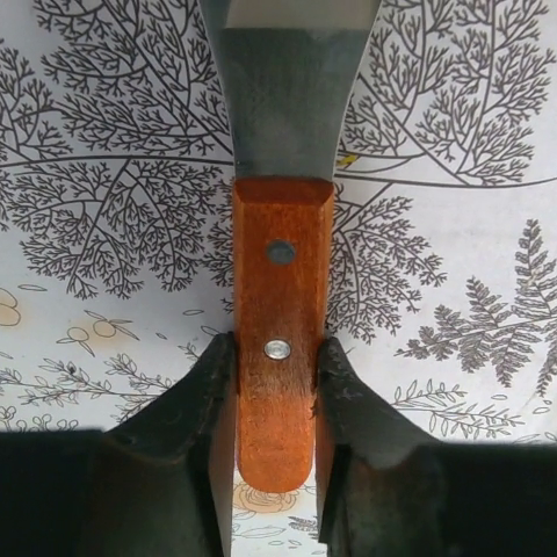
The scraper handle is roughly 2.3 cm across.
In this image, the depth of the scraper handle is roughly 11.3 cm.
